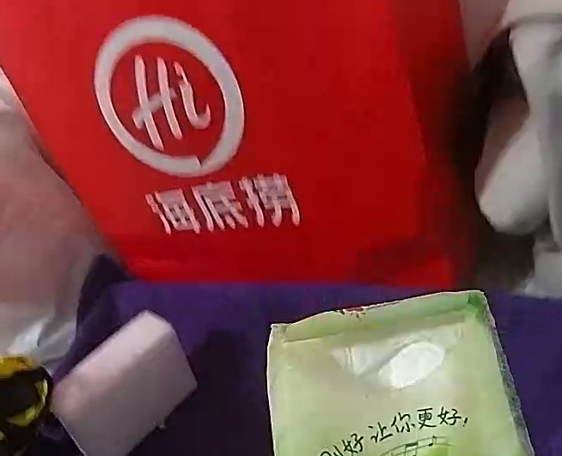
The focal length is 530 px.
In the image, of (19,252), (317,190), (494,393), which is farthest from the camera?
(19,252)

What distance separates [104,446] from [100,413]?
20 millimetres

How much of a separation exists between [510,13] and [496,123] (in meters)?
0.067

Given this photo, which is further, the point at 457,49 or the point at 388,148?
the point at 457,49

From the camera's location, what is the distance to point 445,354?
101 millimetres

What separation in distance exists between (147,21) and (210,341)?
187 mm

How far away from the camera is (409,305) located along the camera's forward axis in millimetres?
113

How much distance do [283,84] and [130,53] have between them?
0.078m

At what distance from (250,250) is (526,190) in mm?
147

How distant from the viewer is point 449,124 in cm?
23.8

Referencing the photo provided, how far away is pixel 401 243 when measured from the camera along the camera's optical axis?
0.250 meters

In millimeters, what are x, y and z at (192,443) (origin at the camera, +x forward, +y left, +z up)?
(275, 54, -115)

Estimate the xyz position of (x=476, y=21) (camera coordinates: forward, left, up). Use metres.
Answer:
(0.278, -0.103, 0.125)

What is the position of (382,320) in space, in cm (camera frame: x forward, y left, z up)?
(11.1, -2.2, -2.0)

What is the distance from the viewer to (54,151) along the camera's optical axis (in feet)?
1.004

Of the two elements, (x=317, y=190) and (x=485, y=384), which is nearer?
(x=485, y=384)

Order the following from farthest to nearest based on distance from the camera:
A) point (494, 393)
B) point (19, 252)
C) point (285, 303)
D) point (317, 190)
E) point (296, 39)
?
point (19, 252), point (285, 303), point (317, 190), point (296, 39), point (494, 393)

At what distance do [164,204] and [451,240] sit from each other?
15.7 cm

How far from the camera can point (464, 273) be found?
265 mm

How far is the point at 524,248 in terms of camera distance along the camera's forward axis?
27.0 centimetres

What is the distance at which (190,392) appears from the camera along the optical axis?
0.990 feet

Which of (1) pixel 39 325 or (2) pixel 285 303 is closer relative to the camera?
(2) pixel 285 303

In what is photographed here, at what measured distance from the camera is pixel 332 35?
19.8cm
